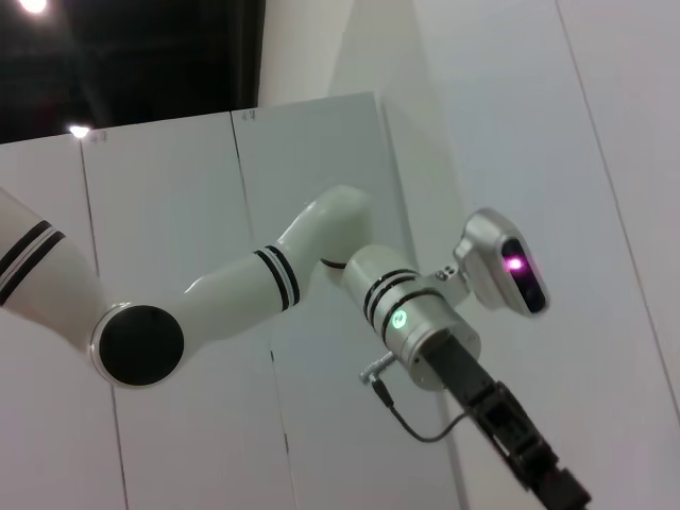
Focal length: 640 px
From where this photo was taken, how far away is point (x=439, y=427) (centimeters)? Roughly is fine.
155cm
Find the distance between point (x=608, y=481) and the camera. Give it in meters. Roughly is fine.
0.85m
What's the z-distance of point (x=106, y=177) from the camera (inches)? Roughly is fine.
64in
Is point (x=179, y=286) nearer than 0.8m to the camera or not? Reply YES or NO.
NO
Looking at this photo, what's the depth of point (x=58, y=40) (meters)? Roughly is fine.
4.29m
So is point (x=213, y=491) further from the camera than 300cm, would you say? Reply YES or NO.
NO
